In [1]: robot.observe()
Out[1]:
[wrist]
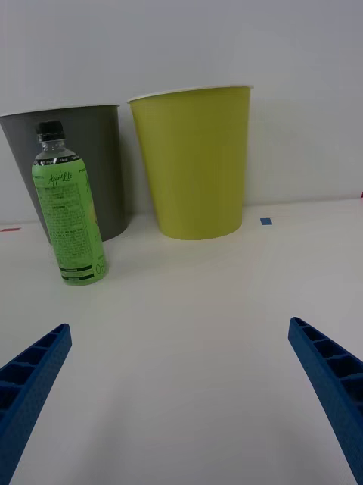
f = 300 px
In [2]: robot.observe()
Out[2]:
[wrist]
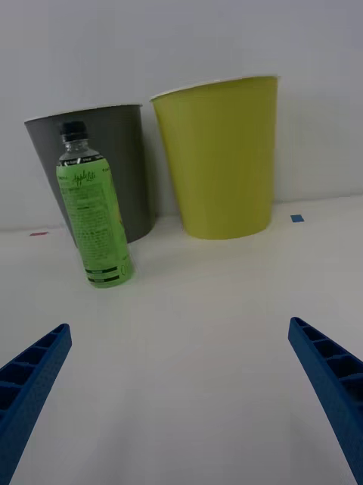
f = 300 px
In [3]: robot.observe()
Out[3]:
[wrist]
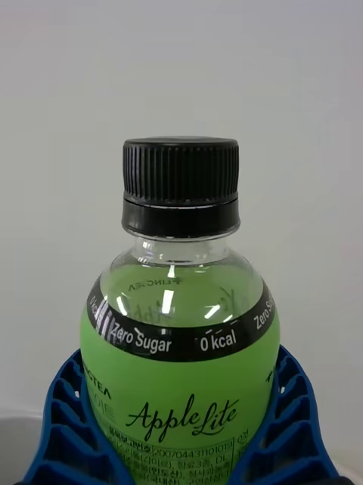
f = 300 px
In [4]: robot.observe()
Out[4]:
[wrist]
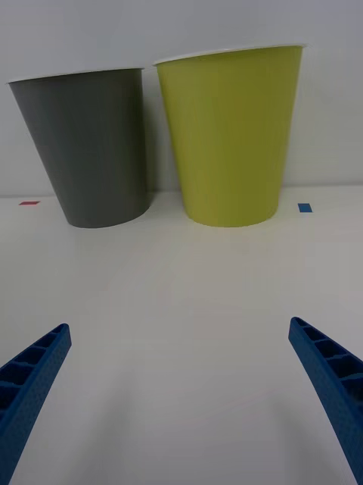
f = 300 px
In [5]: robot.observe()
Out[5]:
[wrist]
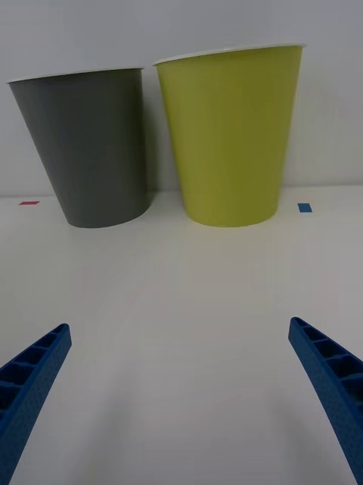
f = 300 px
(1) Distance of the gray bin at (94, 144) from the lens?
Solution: roughly 0.421 m
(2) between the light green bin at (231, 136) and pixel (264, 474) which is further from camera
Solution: the light green bin at (231, 136)
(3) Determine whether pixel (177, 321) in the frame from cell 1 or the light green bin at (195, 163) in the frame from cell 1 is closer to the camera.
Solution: pixel (177, 321) in the frame from cell 1
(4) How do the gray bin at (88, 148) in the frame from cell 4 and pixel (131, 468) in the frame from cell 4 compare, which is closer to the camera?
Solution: pixel (131, 468) in the frame from cell 4
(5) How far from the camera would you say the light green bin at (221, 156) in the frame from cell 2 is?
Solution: roughly 0.431 m
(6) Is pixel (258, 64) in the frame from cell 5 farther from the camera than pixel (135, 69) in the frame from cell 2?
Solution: no
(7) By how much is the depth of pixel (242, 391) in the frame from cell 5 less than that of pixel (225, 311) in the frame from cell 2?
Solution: 0.088 m
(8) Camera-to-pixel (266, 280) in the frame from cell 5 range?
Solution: roughly 0.333 m
